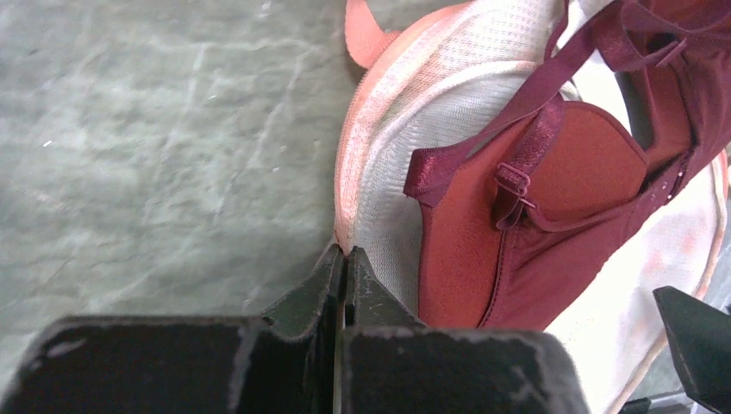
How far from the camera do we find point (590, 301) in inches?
10.25

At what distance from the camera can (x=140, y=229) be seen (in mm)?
130

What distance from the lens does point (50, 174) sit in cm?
11.5

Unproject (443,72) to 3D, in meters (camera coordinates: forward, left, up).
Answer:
(0.146, -0.031, 0.054)

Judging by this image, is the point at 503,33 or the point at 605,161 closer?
the point at 503,33

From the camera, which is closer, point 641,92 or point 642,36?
point 642,36

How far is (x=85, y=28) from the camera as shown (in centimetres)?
11.0

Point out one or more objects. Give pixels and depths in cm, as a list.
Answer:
- strap (523, 102): 15.0 cm

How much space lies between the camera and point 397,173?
0.150m

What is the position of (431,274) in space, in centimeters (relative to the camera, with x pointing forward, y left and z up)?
(15.2, -2.7, -2.7)

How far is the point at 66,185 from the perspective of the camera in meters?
0.118

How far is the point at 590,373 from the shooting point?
0.280 m

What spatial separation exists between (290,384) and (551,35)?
0.574 ft

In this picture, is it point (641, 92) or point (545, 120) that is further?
point (641, 92)

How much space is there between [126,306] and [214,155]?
0.210 ft

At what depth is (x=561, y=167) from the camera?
0.561 ft

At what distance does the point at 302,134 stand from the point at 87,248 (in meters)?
0.085

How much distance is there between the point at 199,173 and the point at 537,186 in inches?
5.59
